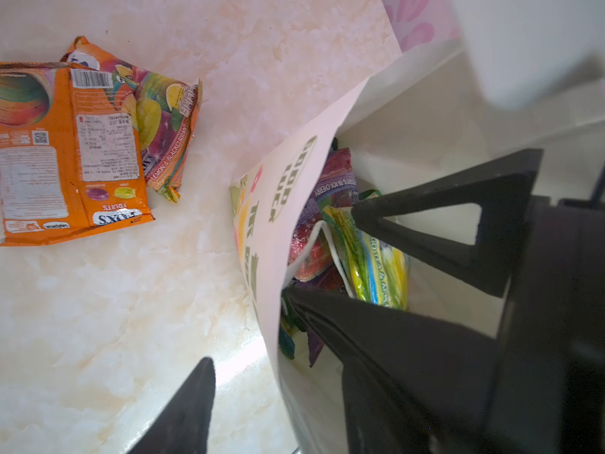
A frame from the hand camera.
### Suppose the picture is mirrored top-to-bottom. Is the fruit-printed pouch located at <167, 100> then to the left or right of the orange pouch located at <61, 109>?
right

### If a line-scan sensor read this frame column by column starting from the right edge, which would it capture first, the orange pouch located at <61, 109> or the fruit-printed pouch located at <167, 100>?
the fruit-printed pouch

